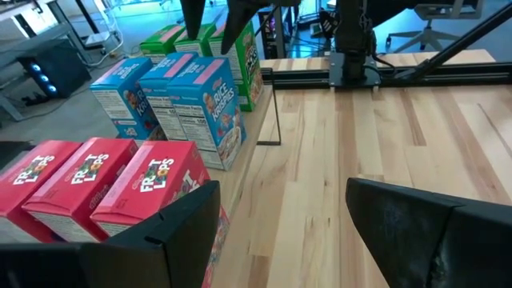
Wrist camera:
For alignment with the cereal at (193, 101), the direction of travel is left.
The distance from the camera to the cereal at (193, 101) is 10.6 in.
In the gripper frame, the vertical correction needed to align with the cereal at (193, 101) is 0.3 in up.
